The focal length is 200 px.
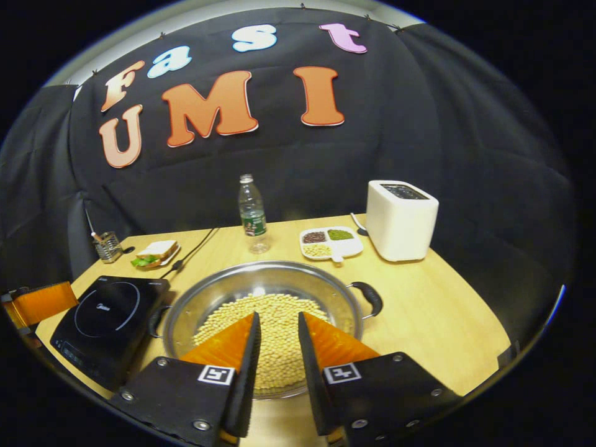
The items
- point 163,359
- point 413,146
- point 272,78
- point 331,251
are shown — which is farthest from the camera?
point 413,146

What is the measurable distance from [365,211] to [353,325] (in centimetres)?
60.5

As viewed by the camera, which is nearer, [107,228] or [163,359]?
[163,359]

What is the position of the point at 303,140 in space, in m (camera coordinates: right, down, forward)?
(0.024, -0.319, 0.626)

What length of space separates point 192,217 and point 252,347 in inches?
29.36

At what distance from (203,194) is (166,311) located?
1.687ft

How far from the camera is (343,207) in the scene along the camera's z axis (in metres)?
0.737

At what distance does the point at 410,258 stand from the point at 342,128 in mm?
520

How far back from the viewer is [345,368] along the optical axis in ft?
0.210

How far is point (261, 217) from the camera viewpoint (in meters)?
0.469

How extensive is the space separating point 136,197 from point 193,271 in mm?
557

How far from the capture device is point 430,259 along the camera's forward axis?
1.265 feet

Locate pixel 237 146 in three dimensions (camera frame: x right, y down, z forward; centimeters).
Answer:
(-20.2, -30.3, 61.9)

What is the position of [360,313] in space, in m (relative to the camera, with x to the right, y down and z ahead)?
(0.080, 0.124, 0.213)

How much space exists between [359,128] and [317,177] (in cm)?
25.9

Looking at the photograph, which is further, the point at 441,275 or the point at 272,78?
the point at 272,78

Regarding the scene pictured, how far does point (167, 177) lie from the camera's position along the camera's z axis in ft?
2.073

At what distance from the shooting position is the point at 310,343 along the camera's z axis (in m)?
0.097

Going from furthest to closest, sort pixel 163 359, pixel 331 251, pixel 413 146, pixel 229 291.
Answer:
pixel 413 146 → pixel 331 251 → pixel 229 291 → pixel 163 359

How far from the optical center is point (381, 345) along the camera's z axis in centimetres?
21.7

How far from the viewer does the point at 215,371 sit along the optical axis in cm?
5.8

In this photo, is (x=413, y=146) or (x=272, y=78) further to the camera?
(x=413, y=146)

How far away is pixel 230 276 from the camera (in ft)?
1.012
